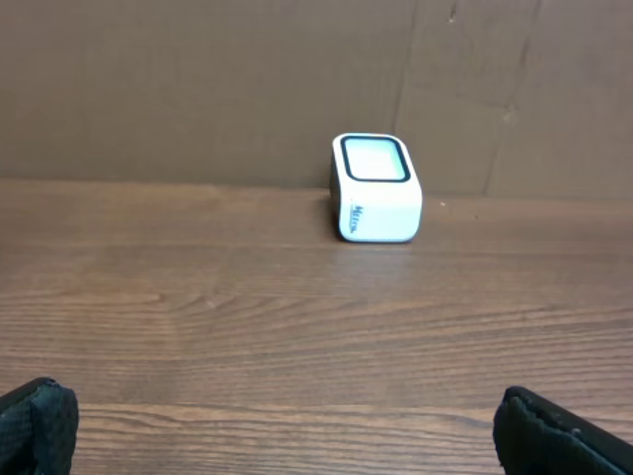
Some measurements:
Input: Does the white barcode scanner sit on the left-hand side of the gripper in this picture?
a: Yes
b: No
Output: b
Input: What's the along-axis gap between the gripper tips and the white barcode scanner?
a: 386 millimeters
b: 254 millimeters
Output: a
